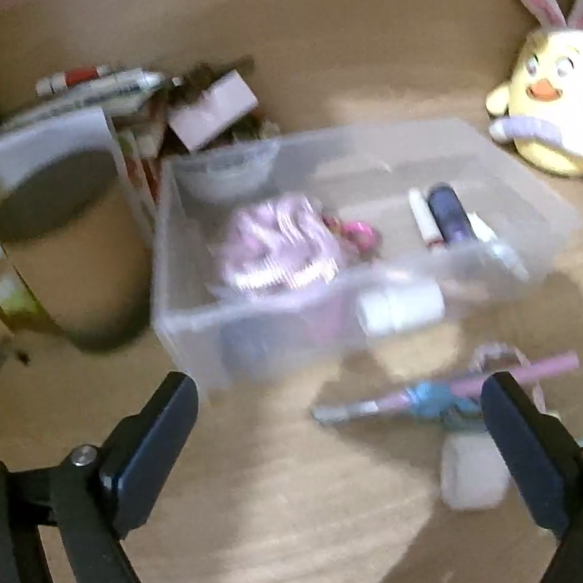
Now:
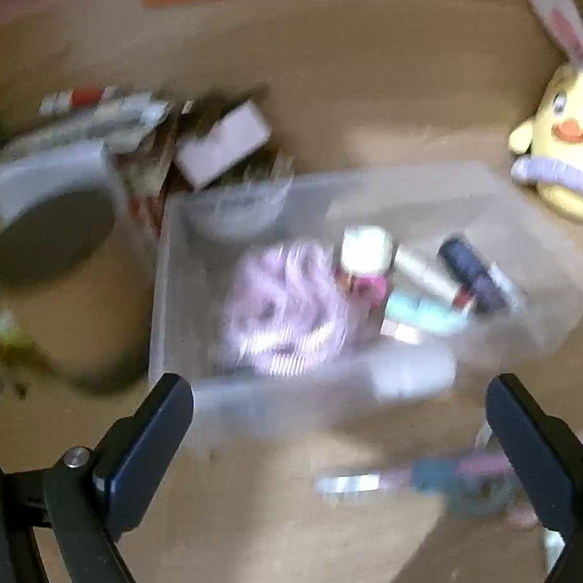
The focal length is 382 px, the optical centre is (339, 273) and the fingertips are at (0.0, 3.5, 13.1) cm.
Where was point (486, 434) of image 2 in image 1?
[480, 360]
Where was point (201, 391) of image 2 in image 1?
[202, 332]
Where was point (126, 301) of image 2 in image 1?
[126, 257]
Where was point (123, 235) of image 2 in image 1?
[122, 194]
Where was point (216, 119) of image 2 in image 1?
[205, 88]
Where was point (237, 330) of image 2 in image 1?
[234, 271]
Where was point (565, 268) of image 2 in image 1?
[546, 218]
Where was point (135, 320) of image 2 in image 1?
[135, 277]
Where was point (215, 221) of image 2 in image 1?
[208, 180]
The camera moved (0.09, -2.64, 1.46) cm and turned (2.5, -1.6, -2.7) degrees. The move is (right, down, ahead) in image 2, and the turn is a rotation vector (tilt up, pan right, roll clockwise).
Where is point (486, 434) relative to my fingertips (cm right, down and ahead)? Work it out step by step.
Match in image 1: (480, 360)
Lens distortion: too large to triangulate
Estimated depth ≈ 20.6 cm
Right of the camera ≈ 9.0 cm
Down from the camera ≈ 9.9 cm
From the fingertips = (right, down, depth) - fingertips = (9.0, 9.9, 20.6) - (0.0, 3.5, 13.1) = (9.0, 6.4, 7.5) cm
Between the fingers? no
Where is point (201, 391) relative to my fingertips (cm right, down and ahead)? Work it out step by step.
Match in image 1: (202, 332)
Lens distortion: too large to triangulate
Estimated depth ≈ 14.7 cm
Right of the camera ≈ -5.8 cm
Down from the camera ≈ 4.9 cm
From the fingertips = (right, down, depth) - fingertips = (-5.8, 4.9, 14.7) - (0.0, 3.5, 13.1) = (-5.8, 1.4, 1.6) cm
Between the fingers? no
